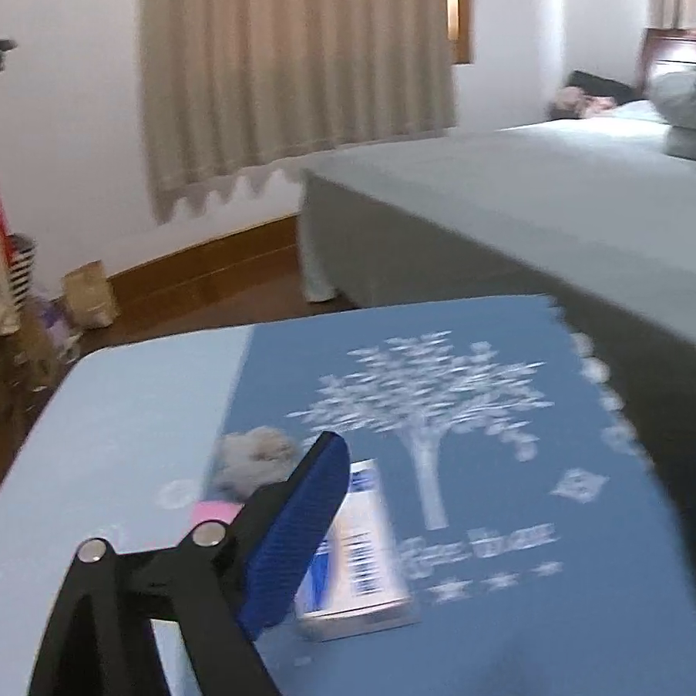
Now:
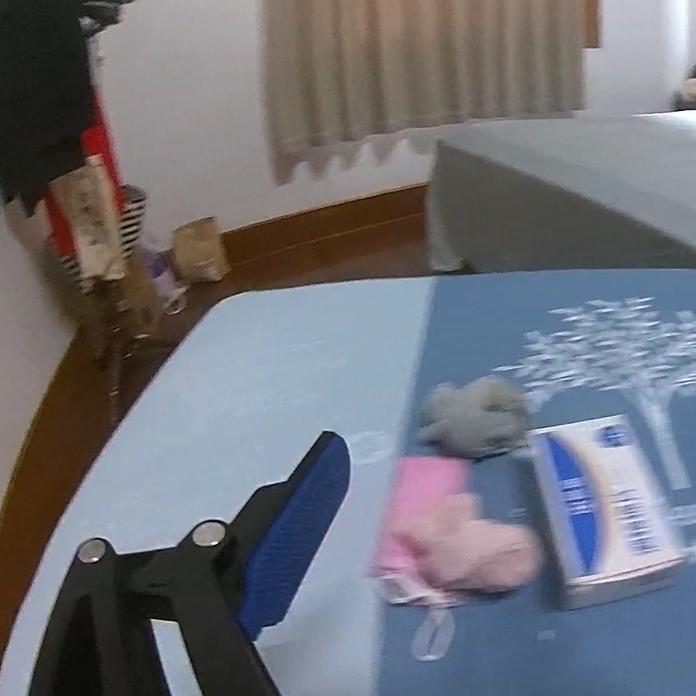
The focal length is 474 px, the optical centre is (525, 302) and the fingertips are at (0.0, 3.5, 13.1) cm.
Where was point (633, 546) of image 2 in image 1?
[357, 587]
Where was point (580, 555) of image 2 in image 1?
[312, 593]
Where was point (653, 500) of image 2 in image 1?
[381, 544]
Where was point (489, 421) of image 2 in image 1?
[255, 470]
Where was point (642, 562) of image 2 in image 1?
[364, 602]
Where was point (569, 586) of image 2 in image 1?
[301, 620]
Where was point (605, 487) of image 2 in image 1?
[343, 530]
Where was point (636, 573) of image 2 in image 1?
[358, 612]
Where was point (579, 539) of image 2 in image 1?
[314, 579]
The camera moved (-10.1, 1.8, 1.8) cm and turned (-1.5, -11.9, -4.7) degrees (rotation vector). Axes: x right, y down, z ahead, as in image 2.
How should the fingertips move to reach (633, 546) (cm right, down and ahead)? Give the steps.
Same point in image 1: (357, 587)
Lens distortion: too large to triangulate
Depth by eye ≈ 19.1 cm
Right of the camera ≈ 4.9 cm
Down from the camera ≈ 11.1 cm
Offset = (right, down, depth) − fingertips = (4.9, 11.1, 19.1) − (0.0, 3.5, 13.1) = (4.9, 7.6, 6.0) cm
Between the fingers? no
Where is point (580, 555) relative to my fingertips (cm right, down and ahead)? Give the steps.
Same point in image 1: (312, 593)
Lens distortion: too large to triangulate
Depth by eye ≈ 19.0 cm
Right of the camera ≈ 2.5 cm
Down from the camera ≈ 11.3 cm
Offset = (right, down, depth) − fingertips = (2.5, 11.3, 19.0) − (0.0, 3.5, 13.1) = (2.5, 7.8, 5.9) cm
Between the fingers? no
